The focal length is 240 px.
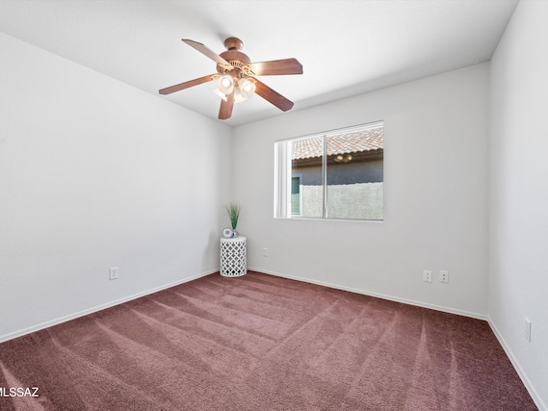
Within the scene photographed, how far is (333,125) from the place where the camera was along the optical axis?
3.32 meters

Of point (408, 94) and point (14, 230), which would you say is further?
point (408, 94)

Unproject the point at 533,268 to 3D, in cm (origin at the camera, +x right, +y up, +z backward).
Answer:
(154, -37, -153)

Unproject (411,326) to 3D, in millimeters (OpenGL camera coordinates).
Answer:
(1239, -1099, -2268)

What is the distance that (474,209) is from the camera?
2.47m

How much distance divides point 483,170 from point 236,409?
287cm

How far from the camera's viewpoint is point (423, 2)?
67.2 inches

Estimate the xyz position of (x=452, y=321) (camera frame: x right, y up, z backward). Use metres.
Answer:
(1.66, -1.09, -2.37)

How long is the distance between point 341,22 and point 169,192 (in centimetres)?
266

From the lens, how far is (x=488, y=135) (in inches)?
94.7

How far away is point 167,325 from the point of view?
220cm

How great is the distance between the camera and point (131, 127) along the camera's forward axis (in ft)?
9.18

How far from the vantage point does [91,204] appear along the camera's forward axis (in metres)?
2.45

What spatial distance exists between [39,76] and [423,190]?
153 inches

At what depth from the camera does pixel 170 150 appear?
10.7 feet

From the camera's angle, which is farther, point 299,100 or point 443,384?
point 299,100

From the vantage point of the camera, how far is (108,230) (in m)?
2.59

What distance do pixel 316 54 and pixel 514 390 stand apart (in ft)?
9.21

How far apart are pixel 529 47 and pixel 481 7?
46 centimetres

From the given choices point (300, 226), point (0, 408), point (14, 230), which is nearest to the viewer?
point (0, 408)

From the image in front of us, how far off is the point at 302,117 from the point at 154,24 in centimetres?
221

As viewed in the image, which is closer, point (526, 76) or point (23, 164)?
point (526, 76)

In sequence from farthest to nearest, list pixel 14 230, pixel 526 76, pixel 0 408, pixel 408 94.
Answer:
pixel 408 94, pixel 14 230, pixel 526 76, pixel 0 408
